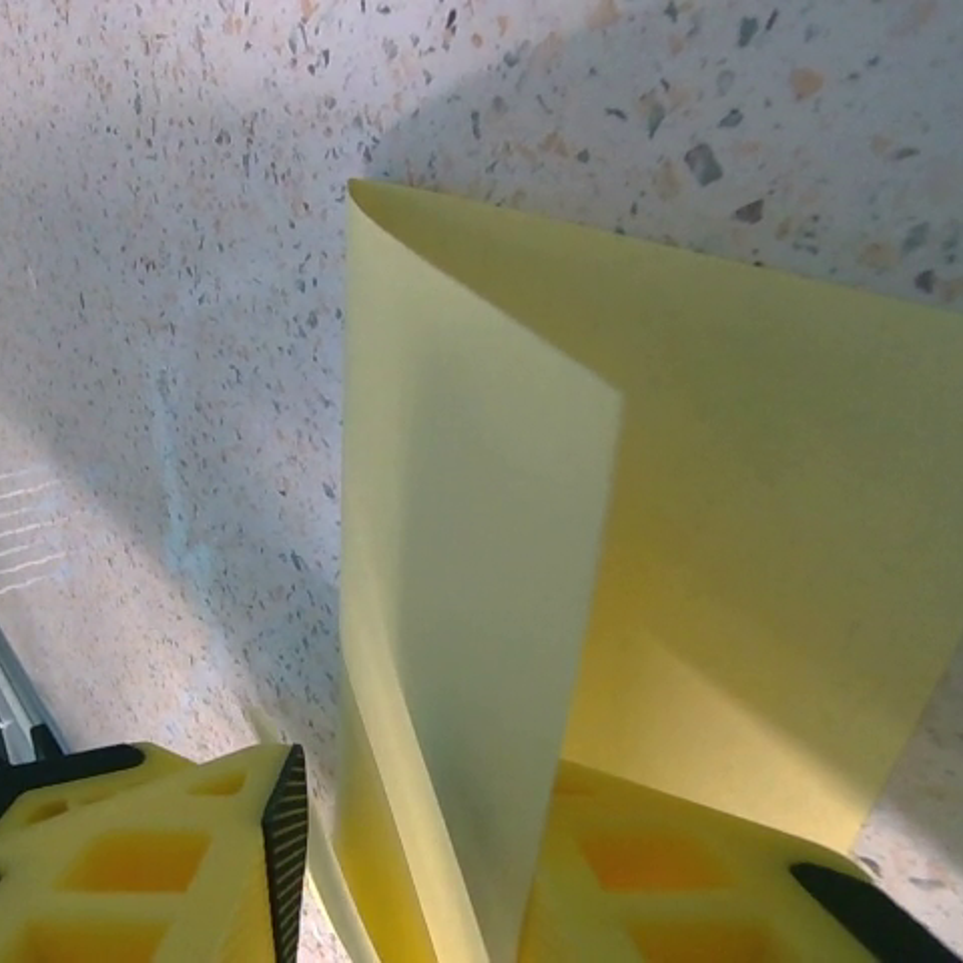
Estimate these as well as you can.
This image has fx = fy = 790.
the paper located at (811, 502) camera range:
3 inches
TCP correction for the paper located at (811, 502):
right: 2 inches / up: 1 inch
